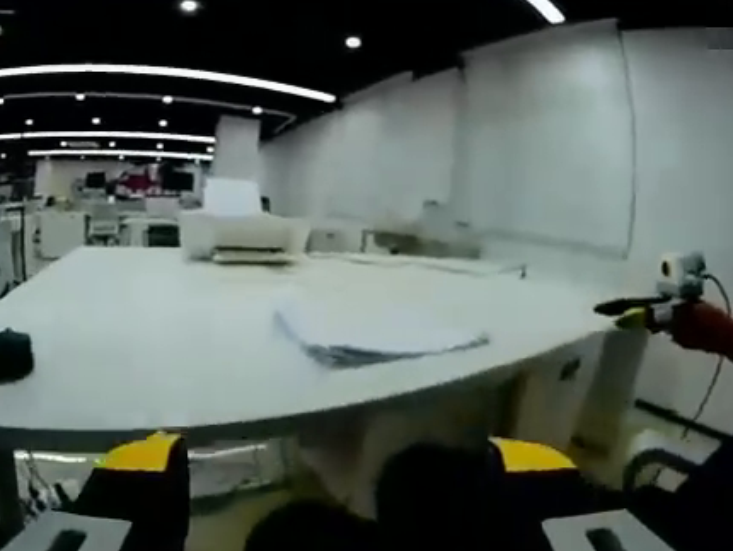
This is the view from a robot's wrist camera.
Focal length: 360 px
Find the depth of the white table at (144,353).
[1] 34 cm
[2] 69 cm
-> 1
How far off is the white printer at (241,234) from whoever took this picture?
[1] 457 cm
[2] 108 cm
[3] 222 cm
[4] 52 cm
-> 2
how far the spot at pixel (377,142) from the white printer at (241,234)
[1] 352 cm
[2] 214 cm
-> 1
